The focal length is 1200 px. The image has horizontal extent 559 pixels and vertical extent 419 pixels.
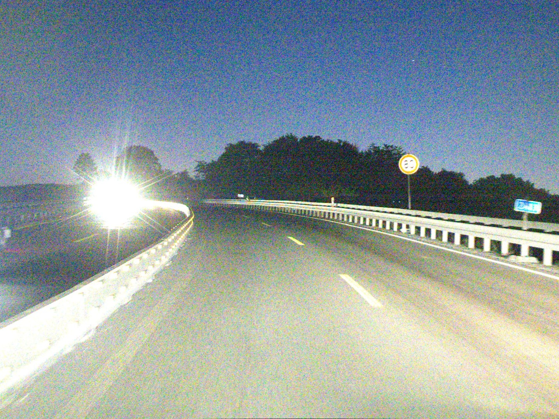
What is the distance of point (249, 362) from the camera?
10531 mm

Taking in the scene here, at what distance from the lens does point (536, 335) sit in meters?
12.7

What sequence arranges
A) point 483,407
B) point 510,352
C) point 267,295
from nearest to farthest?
point 483,407 < point 510,352 < point 267,295

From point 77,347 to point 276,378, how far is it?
2437mm

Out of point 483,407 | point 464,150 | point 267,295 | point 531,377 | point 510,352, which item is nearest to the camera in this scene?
point 483,407

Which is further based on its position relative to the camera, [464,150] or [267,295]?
[464,150]

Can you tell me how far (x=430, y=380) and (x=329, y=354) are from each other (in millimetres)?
1761

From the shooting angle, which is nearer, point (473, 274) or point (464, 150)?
point (473, 274)

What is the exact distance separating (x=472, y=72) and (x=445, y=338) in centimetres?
3356

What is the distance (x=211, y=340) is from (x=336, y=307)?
11.9 feet

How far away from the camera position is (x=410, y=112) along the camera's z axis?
1767 inches

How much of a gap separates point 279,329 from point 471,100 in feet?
108

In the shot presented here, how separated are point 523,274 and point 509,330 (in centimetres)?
876

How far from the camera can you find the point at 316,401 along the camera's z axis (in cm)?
865

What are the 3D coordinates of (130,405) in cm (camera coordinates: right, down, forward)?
(-105, 137, 842)

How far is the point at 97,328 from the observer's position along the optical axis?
1224 cm

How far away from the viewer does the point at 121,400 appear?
866cm

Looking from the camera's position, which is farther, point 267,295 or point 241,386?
point 267,295

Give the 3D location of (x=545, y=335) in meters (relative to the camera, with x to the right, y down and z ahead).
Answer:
(2.84, 1.34, 12.76)

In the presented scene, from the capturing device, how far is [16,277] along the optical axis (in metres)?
20.1

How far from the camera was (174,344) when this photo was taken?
11747 millimetres

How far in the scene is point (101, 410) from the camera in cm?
827

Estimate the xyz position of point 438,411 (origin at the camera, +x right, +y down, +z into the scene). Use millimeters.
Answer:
(1102, 1388, 8289)
